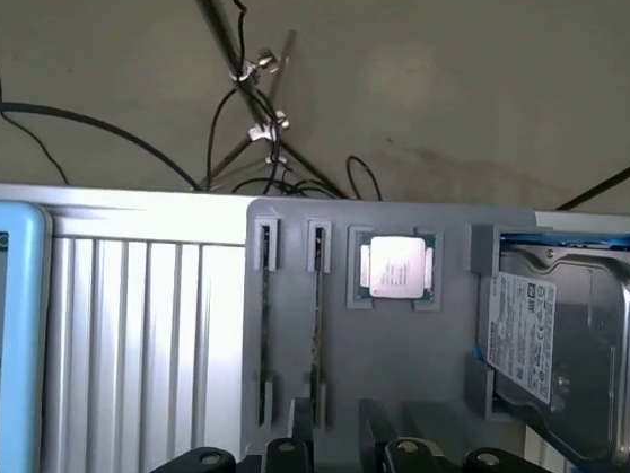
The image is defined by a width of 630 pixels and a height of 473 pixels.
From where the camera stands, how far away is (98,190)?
31.9 cm

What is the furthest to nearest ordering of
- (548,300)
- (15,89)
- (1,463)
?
(15,89)
(1,463)
(548,300)

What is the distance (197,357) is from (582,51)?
1.306m

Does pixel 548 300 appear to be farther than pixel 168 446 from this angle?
No

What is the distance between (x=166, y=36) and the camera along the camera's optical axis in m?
1.157

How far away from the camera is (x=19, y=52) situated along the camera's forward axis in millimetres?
1146

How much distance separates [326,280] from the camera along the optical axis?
318 millimetres

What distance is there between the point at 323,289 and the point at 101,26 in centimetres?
117.2

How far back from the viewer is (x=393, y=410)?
32.0 cm

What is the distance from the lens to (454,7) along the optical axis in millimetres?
1179

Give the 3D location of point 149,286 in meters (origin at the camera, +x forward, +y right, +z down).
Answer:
(0.321, -0.122, 0.037)

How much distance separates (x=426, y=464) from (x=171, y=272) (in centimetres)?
25.8

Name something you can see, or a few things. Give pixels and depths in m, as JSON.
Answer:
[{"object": "hard drive", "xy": [560, 341], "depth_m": 0.217}, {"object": "grey tray", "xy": [391, 353], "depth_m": 0.320}, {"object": "processor chip", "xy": [396, 268], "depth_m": 0.306}, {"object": "slatted table", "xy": [147, 341], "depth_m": 0.321}]

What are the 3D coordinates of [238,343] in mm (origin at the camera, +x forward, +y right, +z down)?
(323, -56, 79)

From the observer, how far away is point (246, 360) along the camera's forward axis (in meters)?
0.318

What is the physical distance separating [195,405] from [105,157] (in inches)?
39.42

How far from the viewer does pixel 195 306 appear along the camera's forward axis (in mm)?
322

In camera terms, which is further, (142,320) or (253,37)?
(253,37)
